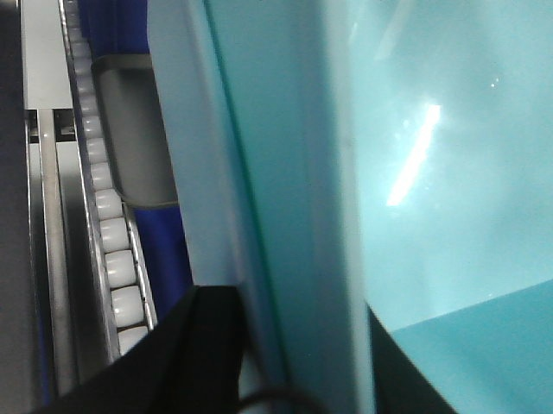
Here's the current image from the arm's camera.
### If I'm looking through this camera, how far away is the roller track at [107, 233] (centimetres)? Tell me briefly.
Approximately 41.2 cm.

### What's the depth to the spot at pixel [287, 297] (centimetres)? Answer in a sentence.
I'd say 8.0 cm.

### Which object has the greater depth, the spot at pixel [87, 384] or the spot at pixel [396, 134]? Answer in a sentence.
That would be the spot at pixel [396, 134].

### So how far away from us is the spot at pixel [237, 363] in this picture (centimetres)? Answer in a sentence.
It's about 8.5 cm away.

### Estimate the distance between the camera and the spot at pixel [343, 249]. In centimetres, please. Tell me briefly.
6.4 cm, roughly.

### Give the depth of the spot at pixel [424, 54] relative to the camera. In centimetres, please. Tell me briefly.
Roughly 19.3 cm.

